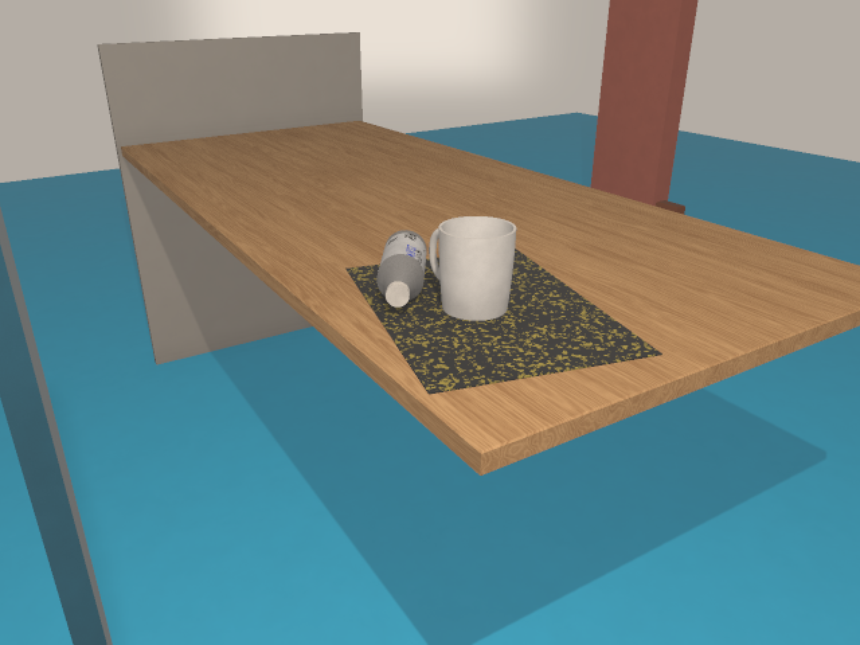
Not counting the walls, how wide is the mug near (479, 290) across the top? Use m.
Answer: 0.089 m
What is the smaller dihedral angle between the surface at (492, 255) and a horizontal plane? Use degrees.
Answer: 89°
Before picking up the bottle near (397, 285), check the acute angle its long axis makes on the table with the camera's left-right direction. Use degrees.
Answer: 88°
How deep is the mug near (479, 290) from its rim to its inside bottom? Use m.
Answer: 0.106 m
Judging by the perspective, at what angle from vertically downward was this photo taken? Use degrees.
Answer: 65°
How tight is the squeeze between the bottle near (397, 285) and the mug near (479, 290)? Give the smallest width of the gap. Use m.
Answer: 0.009 m
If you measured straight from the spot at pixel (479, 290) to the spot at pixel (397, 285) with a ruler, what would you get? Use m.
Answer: 0.102 m
